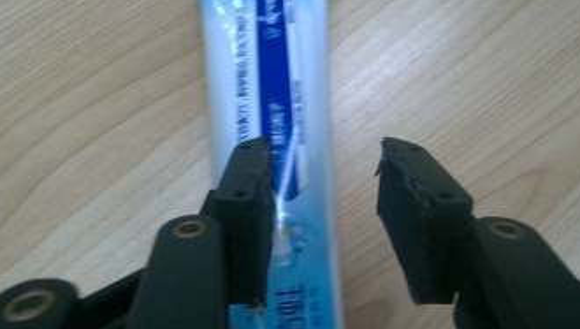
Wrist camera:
camera depth of the spot at x=394, y=296 (centimeters): 14
the spot at x=255, y=266 depth from viewpoint (centimeters): 8
greater camera distance (the spot at x=519, y=234, the spot at x=420, y=60): spot at x=420, y=60
the spot at x=417, y=166 / the spot at x=420, y=60 distance (centimeters): 9
